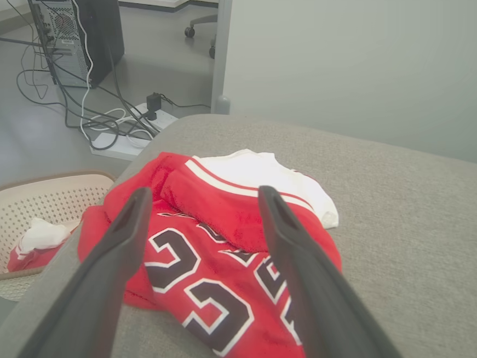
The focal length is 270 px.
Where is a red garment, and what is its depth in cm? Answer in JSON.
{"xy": [207, 278], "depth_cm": 16.6}
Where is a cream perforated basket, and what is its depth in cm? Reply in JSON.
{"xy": [54, 199], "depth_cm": 63.7}
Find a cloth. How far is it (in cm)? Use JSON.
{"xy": [35, 249], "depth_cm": 54.3}
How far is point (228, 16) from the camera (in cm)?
58.7
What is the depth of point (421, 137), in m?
0.604
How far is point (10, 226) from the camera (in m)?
0.572
